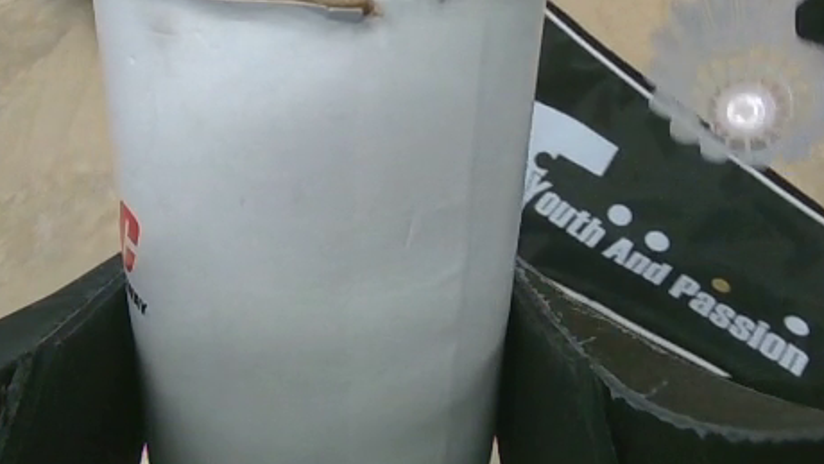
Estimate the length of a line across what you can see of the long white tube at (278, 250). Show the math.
Actual span ~ 5.6 cm
Edge pixels: (122, 250), (515, 250)
Span in the image = 515 - 122 = 393 px
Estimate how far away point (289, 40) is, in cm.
7.4
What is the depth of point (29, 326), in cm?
9.4
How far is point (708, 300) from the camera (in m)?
0.36
